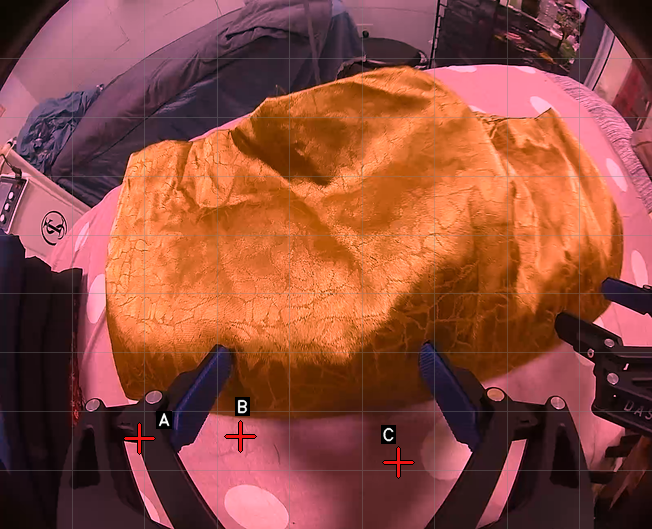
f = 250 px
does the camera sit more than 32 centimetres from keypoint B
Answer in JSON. {"result": false}
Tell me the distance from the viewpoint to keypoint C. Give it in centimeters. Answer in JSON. {"result_cm": 15.2}
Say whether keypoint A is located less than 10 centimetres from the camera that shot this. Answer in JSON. {"result": true}
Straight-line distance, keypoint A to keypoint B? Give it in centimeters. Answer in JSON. {"result_cm": 16.2}
